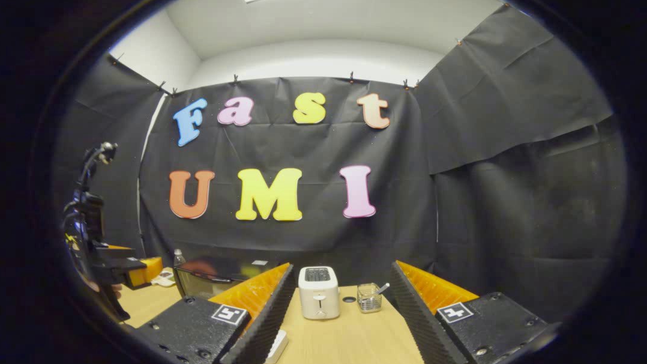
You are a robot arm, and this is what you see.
Prompt: In three-dimensional space, how far apart are the spot at pixel (489, 233) and the spot at pixel (346, 241) in inches? Round it. Answer in a sentence.
Response: The distance of the spot at pixel (489, 233) from the spot at pixel (346, 241) is about 28 inches.

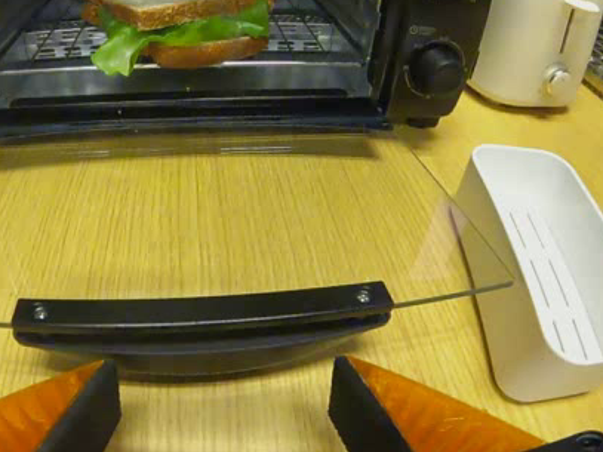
Prompt: In three-dimensional space, how far apart are the spot at pixel (504, 445) and the spot at pixel (101, 409) in inches? Round it. Answer in a sentence.
Response: The distance of the spot at pixel (504, 445) from the spot at pixel (101, 409) is about 4 inches.

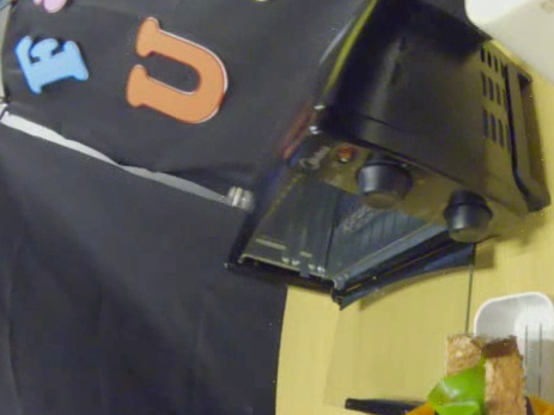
Prompt: In three-dimensional space, how far apart are the spot at pixel (458, 301) and the spot at pixel (405, 377) in inches? Round it. Answer in a sentence.
Response: The distance of the spot at pixel (458, 301) from the spot at pixel (405, 377) is about 5 inches.

